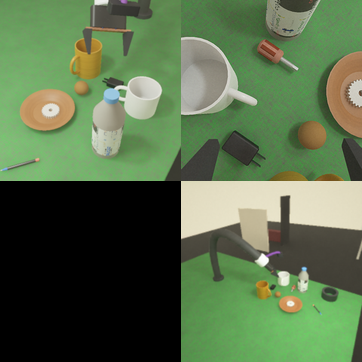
1. Does the ball at [312, 135] or point [348, 133] sit farther from the camera? Answer in a sentence.
As for the ball at [312, 135] and point [348, 133], the farther away is point [348, 133].
2. What depth would a depth sensor at the camera report for the mug at [196, 78]? Answer in a sentence.
Measured from the camera, the mug at [196, 78] is 0.259m away.
3. I'd like to know which is nearer the camera: the charger at [241, 148] or point [235, 37]. Answer in a sentence.
For the charger at [241, 148] versus point [235, 37], closer to the camera is the charger at [241, 148].
4. Guess how far the screwdriver at [274, 54] is from the lens. Answer in a sentence.
From the lens, the screwdriver at [274, 54] is about 0.253m away.
5. Point [278, 14] — depth? Answer in a sentence.
Relative to the camera, point [278, 14] sits at a depth of 0.215m.
6. what depth is point [256, 58] at
Answer in a sentence.
In camera coordinates, point [256, 58] has a depth of 0.276m.
7. Looking at this photo, what's the depth of point [241, 116]? Answer in a sentence.
Point [241, 116] sits 0.262m from the camera.
